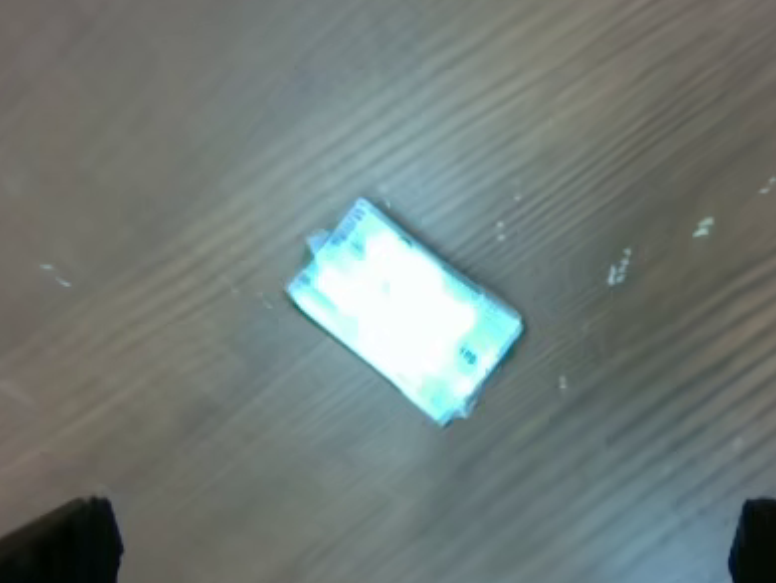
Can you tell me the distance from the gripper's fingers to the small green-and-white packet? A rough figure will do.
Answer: about 173 mm
